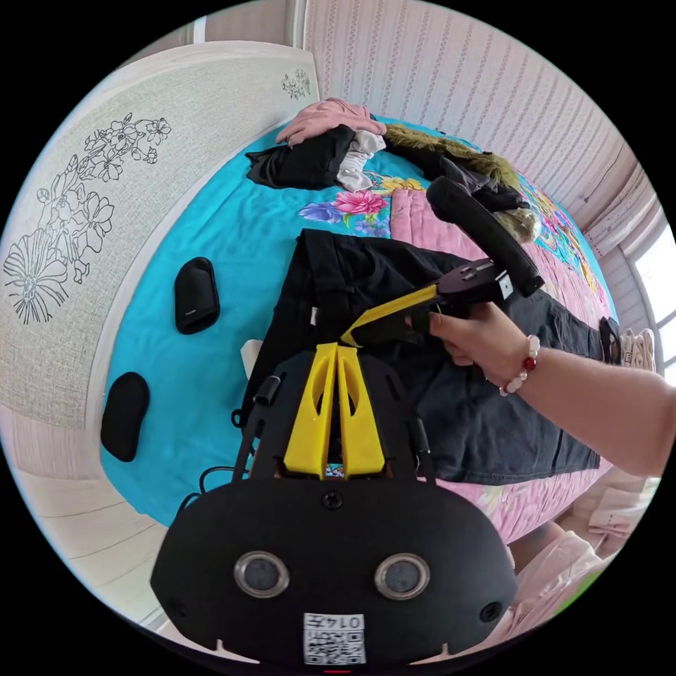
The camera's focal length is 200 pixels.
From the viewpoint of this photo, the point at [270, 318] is 26.7 centimeters away.
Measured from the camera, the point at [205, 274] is 26.7 centimeters away.
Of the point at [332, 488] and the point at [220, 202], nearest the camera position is the point at [332, 488].
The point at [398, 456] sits 6.3 centimeters from the camera.
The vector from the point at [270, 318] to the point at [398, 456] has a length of 24.9 centimeters.
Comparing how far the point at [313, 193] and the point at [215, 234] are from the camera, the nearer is the point at [215, 234].
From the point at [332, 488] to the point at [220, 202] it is 53.1 centimeters.
